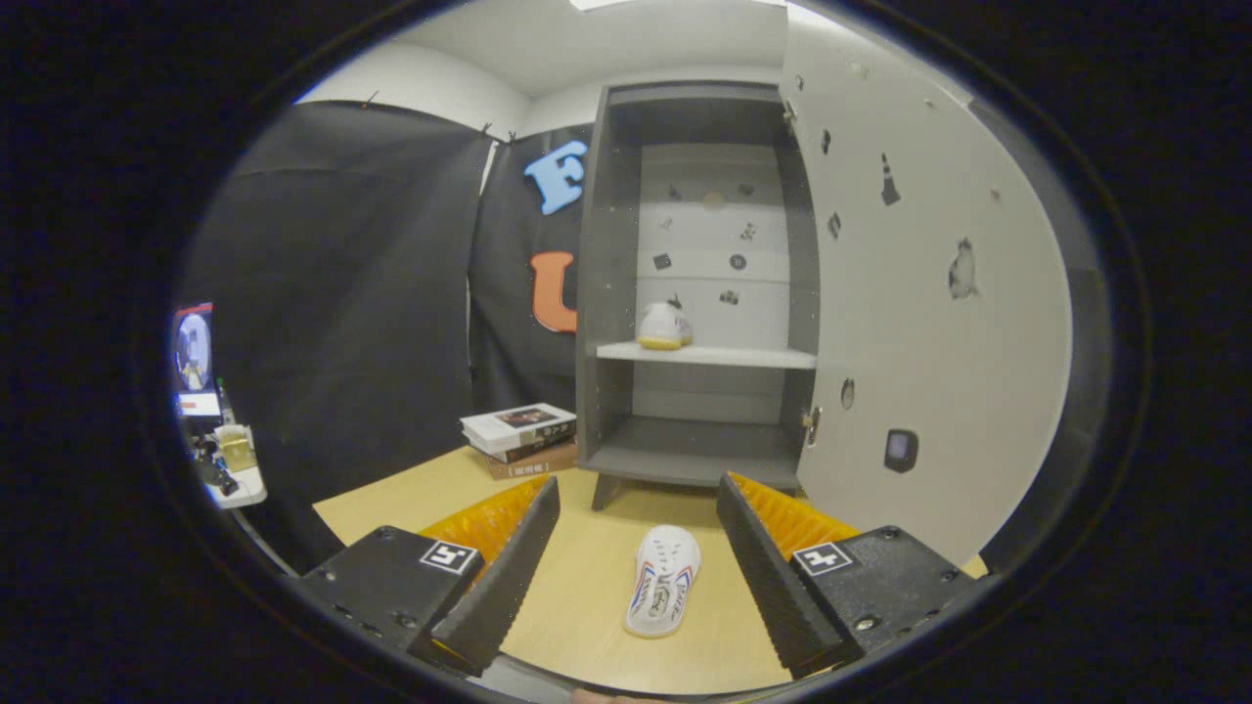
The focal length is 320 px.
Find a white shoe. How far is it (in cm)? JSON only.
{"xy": [662, 326], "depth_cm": 45.5}
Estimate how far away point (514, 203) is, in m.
1.008
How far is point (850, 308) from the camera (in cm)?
29.6
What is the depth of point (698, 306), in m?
0.680
